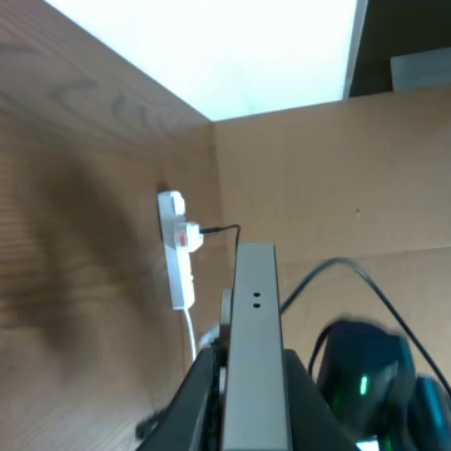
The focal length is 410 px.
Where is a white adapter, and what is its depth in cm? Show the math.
Position in the image: (181, 232)
Edge pixels: (175, 190), (191, 304)
Size in the image = sqrt((191 - 175)**2 + (304 - 190)**2) = 115 px
True size ~ 20.8 cm
Depth = focal length * true size / size in the image = 410 * 20.8 / 115 = 74.2 cm
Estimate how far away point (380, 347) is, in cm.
31.2
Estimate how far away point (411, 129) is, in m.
1.031
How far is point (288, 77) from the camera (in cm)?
83.5
